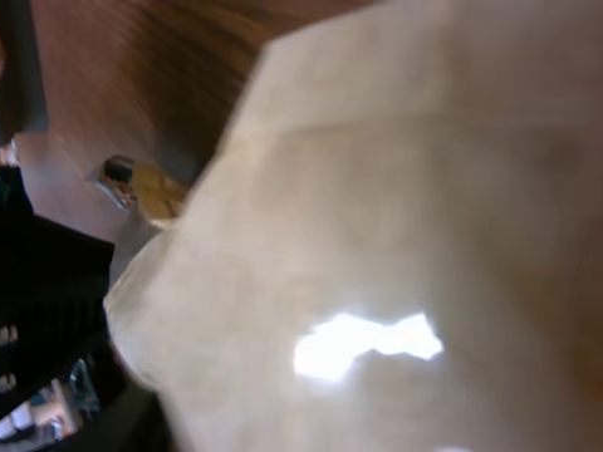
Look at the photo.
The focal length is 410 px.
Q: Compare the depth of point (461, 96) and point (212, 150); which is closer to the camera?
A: Point (461, 96).
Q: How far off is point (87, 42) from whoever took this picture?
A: 23.8 centimeters.
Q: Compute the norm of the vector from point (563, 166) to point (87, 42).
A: 26.1 centimeters.
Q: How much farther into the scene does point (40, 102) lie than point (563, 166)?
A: 30.6 centimeters.
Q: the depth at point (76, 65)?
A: 26.7 centimeters.
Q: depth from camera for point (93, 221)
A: 33.0 centimeters.
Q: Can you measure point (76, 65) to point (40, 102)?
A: 14.3 centimeters.
